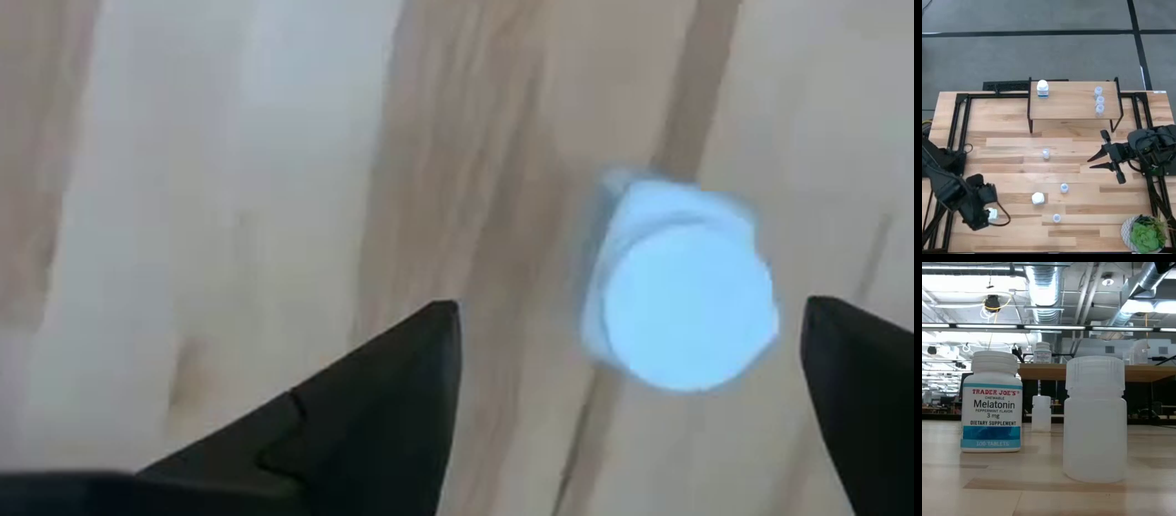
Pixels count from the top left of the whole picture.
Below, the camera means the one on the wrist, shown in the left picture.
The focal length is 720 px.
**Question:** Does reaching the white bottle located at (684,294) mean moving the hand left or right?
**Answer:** Pretty sure it's right.

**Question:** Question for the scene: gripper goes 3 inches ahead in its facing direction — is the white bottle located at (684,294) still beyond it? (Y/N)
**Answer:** N

